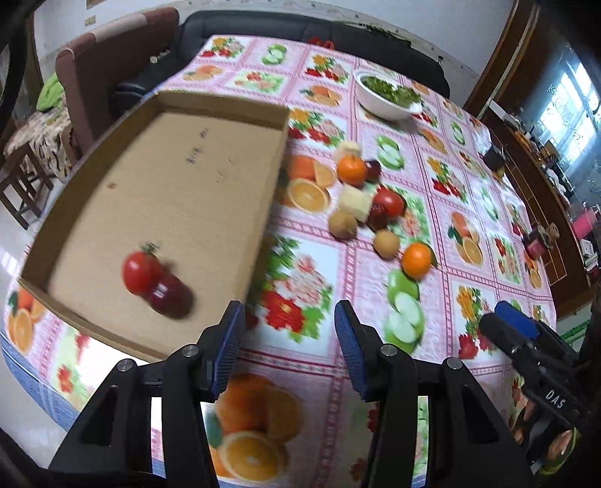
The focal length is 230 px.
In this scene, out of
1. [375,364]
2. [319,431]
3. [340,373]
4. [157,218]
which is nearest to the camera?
[375,364]

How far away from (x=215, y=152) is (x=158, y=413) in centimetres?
26.3

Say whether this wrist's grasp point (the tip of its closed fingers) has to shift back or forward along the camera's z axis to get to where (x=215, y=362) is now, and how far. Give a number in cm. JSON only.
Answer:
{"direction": "back", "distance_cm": 5.8}

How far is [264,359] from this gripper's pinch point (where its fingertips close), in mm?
58

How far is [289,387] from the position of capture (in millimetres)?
148

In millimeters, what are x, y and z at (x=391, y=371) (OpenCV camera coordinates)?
(35, 43, 65)

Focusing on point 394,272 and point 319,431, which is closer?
point 319,431

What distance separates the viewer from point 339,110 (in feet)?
1.151

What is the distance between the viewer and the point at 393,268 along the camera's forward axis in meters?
0.217

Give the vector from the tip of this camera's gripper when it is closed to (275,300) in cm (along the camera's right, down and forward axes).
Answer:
(-1.0, 0.8, 5.1)

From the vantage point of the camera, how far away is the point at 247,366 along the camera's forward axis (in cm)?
15.1

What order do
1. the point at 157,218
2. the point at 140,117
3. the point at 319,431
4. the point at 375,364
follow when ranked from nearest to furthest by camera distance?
the point at 375,364
the point at 319,431
the point at 157,218
the point at 140,117

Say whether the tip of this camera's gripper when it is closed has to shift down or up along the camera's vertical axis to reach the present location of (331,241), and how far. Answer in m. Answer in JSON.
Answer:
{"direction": "up", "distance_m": 0.039}

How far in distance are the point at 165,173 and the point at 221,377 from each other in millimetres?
220

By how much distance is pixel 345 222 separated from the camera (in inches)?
8.11

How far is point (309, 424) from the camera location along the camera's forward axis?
0.132 m

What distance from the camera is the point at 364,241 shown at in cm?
22.6

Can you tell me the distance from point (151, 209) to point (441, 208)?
36.6 centimetres

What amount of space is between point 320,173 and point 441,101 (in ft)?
1.785

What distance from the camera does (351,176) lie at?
0.244 meters

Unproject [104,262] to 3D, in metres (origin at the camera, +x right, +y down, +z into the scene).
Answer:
(-0.165, 0.015, 0.158)

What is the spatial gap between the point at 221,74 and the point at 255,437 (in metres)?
0.544

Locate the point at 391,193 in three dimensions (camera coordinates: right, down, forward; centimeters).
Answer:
(11.1, -5.7, 22.9)

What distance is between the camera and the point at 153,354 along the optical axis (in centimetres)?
12.9

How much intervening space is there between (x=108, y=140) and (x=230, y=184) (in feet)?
0.559

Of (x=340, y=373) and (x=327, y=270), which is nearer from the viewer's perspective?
(x=340, y=373)

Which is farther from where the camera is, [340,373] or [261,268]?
[261,268]
